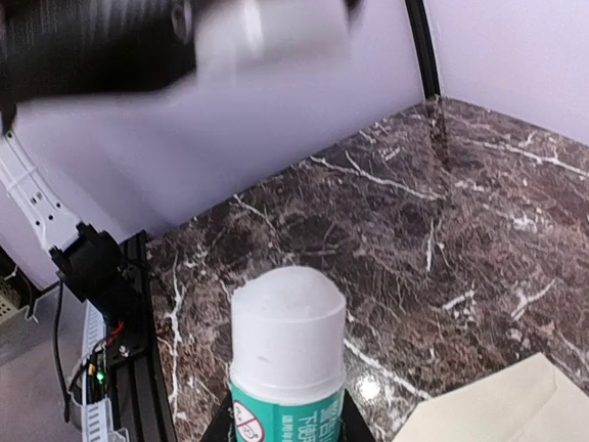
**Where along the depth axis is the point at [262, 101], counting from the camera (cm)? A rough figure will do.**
63 centimetres.

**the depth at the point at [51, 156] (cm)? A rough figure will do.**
51 centimetres.

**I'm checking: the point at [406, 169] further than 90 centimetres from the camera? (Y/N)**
N.

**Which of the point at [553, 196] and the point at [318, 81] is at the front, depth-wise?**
The point at [553, 196].

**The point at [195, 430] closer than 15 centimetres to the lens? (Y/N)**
N.

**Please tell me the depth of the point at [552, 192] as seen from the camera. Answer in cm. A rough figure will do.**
38 centimetres.

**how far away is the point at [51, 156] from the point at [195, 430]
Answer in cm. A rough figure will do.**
51 centimetres.

